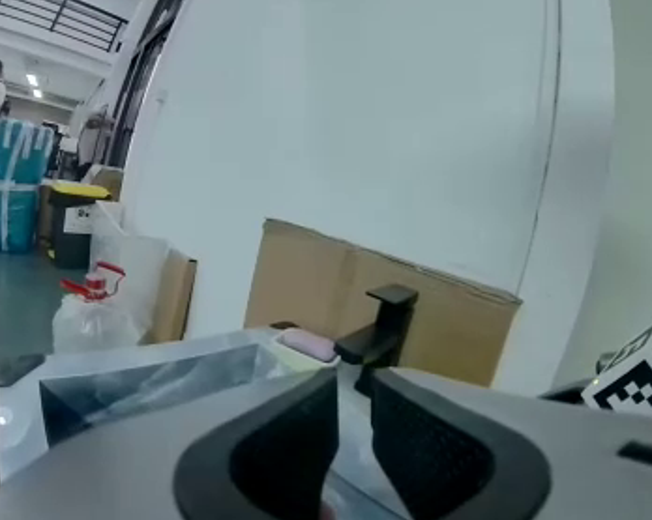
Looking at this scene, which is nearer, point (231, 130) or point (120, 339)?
point (120, 339)

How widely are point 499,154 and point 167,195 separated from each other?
135.1cm

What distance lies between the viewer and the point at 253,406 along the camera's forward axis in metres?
0.079

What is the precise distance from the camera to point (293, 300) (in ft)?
2.181

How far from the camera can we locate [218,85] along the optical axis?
103.0cm

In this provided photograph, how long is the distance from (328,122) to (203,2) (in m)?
1.754

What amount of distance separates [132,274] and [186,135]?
65.1 centimetres

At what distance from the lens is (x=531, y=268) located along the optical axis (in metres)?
0.363

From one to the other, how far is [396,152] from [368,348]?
38.9 centimetres

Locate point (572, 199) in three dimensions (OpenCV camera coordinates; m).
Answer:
(0.360, -0.084, 0.320)

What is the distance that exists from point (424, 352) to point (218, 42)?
1.530m

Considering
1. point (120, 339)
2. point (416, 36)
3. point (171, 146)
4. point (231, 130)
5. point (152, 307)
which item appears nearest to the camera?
point (416, 36)

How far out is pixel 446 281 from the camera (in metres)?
0.437

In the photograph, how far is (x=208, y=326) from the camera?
3.110 feet

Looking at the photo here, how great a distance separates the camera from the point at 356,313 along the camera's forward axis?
1.801 ft

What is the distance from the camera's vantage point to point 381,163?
547mm

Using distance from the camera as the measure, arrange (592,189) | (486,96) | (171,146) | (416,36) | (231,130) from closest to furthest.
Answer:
(592,189)
(486,96)
(416,36)
(231,130)
(171,146)

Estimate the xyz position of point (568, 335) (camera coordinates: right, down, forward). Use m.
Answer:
(0.348, 0.119, 0.324)

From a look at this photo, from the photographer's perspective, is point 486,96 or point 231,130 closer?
point 486,96

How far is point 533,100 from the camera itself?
1.178ft

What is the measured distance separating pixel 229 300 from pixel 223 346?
16.94 inches

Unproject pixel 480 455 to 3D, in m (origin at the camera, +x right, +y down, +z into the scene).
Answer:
(0.039, 0.053, 0.061)

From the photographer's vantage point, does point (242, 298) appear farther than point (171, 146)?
No
